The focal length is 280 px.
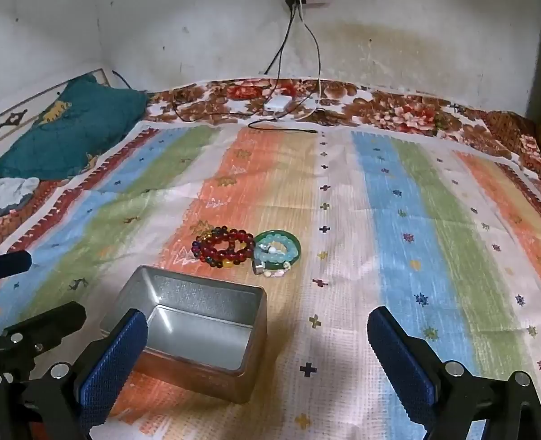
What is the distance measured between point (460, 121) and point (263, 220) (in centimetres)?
91.7

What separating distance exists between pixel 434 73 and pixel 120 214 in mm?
1215

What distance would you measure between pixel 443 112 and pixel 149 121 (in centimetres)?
111.0

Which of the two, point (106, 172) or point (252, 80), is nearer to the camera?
point (106, 172)

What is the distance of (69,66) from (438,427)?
1419 mm

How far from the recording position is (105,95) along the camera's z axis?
0.877 meters

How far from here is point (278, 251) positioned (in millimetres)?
379

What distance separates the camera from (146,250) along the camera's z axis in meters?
0.388

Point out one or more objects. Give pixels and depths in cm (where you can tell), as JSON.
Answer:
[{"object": "striped cloth", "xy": [420, 236], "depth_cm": 40.6}, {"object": "green bangle", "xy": [276, 251]}, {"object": "teal pillow", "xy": [69, 136], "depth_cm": 64.6}, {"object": "empty silver tin box", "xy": [195, 330], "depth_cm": 28.0}, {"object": "white adapter", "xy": [279, 103], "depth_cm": 94.2}]

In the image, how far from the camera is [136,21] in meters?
0.931

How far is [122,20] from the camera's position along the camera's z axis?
36.33 inches

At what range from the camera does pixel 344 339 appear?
10.59 inches

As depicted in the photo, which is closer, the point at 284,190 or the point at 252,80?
the point at 284,190

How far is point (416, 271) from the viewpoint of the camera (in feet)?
1.146

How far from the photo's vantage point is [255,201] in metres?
0.492

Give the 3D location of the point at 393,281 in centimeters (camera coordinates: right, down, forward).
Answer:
(16.4, 7.9, 33.6)

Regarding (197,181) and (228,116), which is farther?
(228,116)

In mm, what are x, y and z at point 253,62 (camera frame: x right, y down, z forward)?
(-66, -663, 1029)
